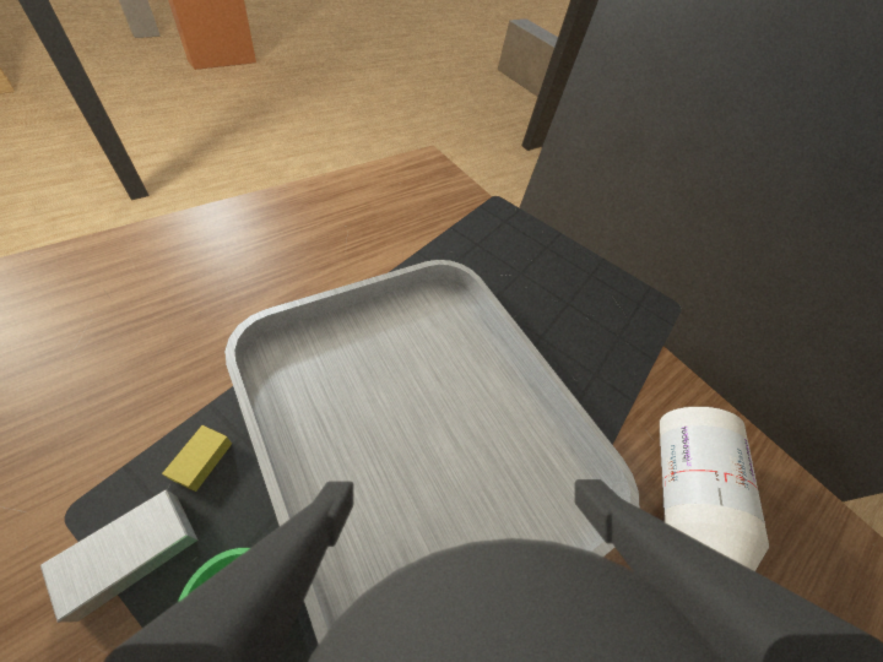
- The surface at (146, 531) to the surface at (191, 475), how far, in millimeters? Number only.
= 34
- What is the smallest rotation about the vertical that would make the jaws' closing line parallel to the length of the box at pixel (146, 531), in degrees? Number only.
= 40
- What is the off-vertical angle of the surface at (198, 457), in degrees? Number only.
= 90
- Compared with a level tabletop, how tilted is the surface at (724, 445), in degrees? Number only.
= 12
